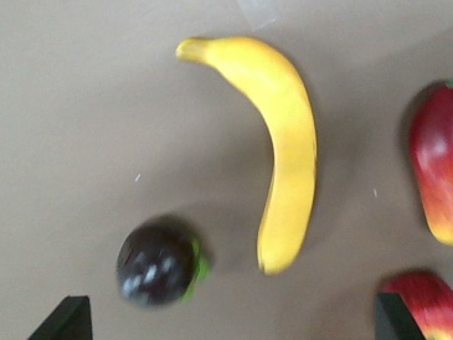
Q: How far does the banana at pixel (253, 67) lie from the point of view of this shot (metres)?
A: About 0.327 metres.
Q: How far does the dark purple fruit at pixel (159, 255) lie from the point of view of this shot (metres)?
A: About 0.346 metres.
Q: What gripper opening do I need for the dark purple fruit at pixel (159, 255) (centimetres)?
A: 5.9 centimetres or so.
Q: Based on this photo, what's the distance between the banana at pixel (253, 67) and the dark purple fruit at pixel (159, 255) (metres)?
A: About 0.150 metres.
